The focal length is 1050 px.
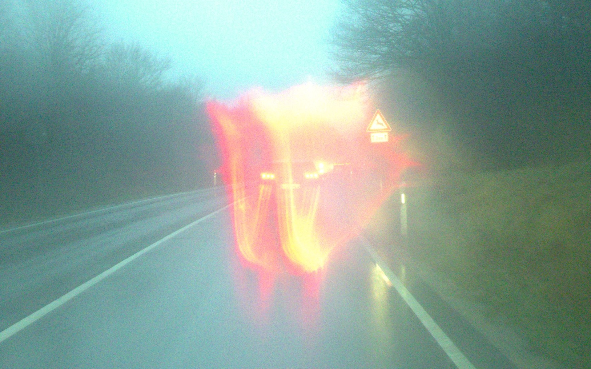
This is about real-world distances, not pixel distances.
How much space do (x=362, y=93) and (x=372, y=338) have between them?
8142 millimetres

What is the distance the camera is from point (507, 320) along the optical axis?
1034 cm

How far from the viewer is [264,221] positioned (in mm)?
26192

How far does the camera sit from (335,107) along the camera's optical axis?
116 ft

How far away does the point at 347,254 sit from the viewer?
3544 centimetres

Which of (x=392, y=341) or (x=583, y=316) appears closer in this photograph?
(x=583, y=316)

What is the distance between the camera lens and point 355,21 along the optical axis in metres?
35.1

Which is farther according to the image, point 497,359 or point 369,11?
point 369,11

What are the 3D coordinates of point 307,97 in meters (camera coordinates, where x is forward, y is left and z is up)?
(35.42, -0.49, 2.79)

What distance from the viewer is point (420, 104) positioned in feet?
116

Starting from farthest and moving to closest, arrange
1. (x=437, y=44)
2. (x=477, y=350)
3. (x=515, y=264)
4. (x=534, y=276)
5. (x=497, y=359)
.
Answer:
(x=437, y=44)
(x=515, y=264)
(x=534, y=276)
(x=497, y=359)
(x=477, y=350)

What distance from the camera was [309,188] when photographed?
85.5 ft

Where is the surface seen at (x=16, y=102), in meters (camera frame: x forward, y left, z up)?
(45.49, 11.95, 3.34)

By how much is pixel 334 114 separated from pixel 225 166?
120 ft

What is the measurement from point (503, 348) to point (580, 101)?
26.5 m

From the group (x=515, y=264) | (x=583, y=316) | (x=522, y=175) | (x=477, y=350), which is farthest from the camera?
(x=522, y=175)

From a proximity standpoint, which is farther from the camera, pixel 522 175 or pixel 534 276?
pixel 522 175

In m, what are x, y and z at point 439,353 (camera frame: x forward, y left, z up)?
(8.56, -1.19, -1.39)

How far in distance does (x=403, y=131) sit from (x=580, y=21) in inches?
333

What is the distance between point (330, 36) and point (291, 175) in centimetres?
1035

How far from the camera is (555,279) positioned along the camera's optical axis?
40.1 feet

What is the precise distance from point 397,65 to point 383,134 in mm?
2330

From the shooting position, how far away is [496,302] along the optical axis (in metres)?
11.5
